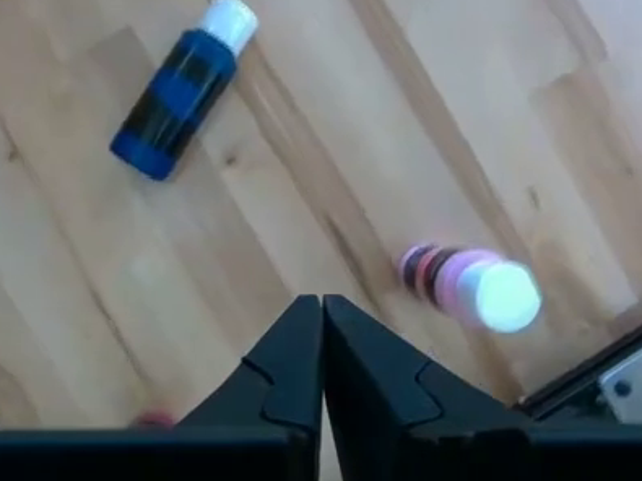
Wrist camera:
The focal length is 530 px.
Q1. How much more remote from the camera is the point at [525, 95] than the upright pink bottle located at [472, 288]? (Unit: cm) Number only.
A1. 9.8

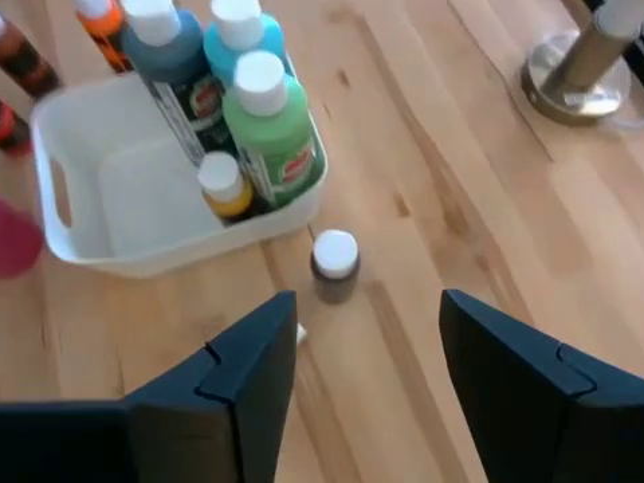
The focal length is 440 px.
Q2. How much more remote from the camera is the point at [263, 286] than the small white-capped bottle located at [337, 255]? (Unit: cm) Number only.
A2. 9.6

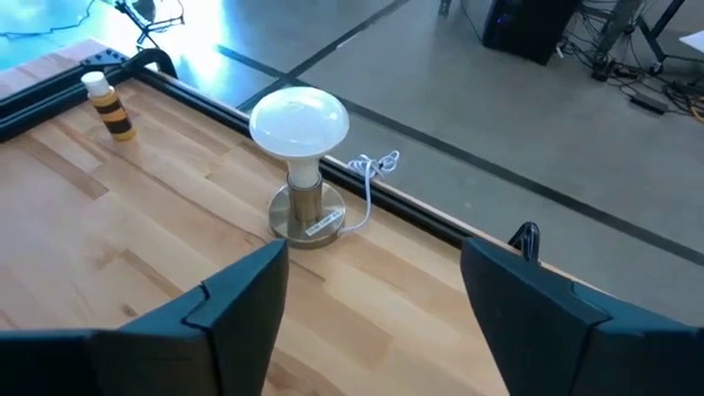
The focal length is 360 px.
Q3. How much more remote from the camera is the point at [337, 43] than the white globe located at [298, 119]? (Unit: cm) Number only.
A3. 209.8

